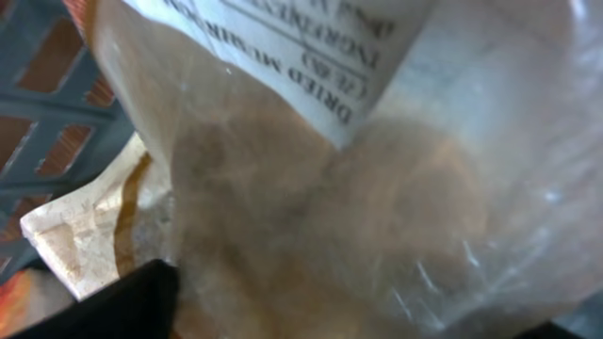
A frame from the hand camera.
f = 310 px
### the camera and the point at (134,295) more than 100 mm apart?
no

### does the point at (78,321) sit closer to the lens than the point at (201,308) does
yes

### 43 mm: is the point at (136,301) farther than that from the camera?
yes

